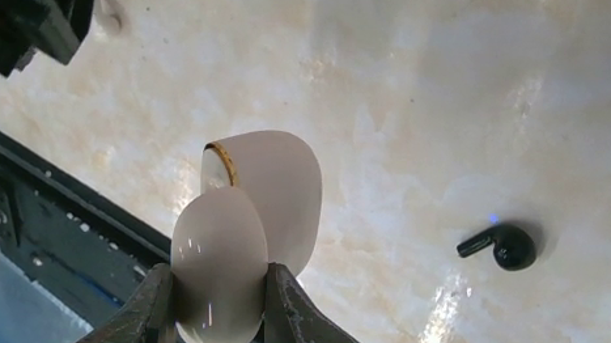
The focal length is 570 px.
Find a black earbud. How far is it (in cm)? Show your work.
Position in the image: (514, 248)
Opposite edges: (472, 237), (535, 255)
Size in pixels = √((535 − 472)² + (255 − 237)²) = 66 px
Physical size ≈ 2.4 cm
Depth = focal length × physical size ÷ size in pixels = 570 × 2.4 ÷ 66 = 20.7 cm
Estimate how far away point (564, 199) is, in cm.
20.1
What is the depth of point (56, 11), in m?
0.189
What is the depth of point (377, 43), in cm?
22.2
